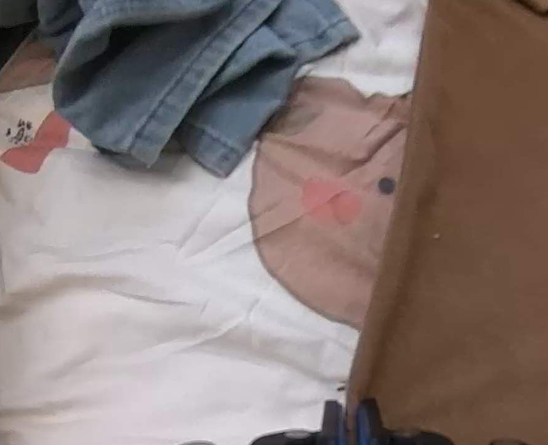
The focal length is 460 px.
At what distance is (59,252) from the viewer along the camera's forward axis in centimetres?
25.5

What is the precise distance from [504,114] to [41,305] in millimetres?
320

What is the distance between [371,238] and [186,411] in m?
0.140

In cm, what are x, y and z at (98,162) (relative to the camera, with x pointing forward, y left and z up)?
(27.9, 11.4, 4.1)

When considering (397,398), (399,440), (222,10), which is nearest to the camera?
(399,440)

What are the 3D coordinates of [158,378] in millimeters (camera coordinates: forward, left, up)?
(232, 65, -82)

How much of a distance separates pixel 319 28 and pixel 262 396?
242 millimetres

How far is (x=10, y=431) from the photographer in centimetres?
21.6

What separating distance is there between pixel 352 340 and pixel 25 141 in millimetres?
264

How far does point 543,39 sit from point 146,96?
11.75 inches

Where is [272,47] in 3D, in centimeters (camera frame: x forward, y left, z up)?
(27.0, 0.4, 11.0)

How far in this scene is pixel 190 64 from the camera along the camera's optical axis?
10.13 inches

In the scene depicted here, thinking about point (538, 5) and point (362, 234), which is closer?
point (362, 234)

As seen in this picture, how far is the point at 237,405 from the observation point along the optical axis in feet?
0.741

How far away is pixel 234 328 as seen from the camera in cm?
23.7

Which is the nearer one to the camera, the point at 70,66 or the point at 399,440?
the point at 399,440

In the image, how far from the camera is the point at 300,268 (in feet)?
0.816

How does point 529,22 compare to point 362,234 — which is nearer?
point 362,234

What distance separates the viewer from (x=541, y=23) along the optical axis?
1.012 ft

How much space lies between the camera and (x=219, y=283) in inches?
9.73

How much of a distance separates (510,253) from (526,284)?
0.021 meters

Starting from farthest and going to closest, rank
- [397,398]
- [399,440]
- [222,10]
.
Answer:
[222,10], [397,398], [399,440]

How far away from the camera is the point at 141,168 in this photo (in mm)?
276
